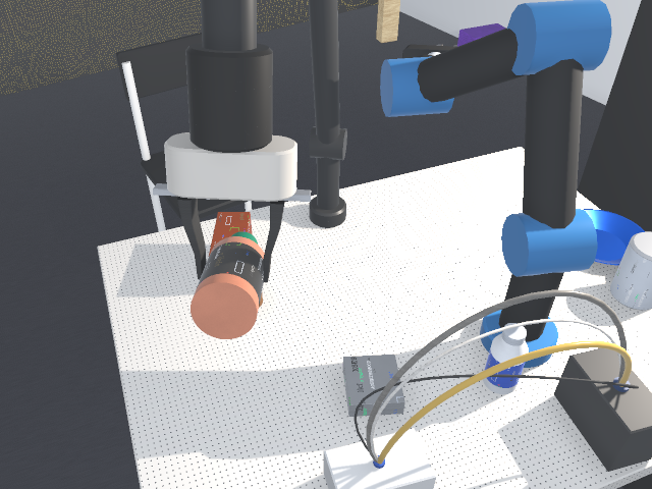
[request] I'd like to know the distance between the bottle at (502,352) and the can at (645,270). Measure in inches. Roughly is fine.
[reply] 12
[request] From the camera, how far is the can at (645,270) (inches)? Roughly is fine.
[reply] 37
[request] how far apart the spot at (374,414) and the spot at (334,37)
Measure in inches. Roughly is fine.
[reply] 21
